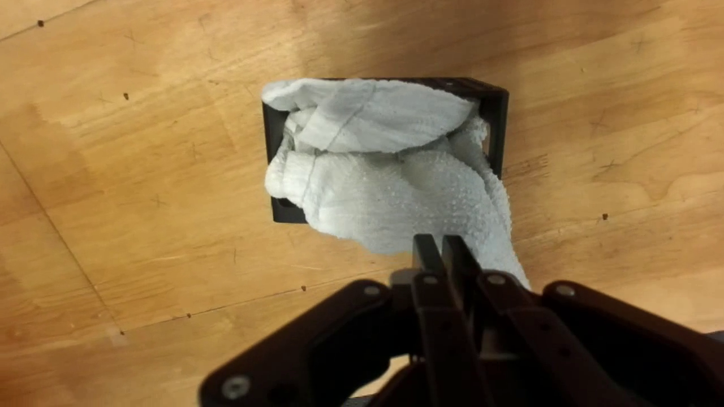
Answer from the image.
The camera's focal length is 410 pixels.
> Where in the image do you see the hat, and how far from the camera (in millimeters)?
I can't tell, because I don't see any hat.
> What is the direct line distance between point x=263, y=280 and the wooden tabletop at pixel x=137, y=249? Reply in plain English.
Estimated: 133 mm.
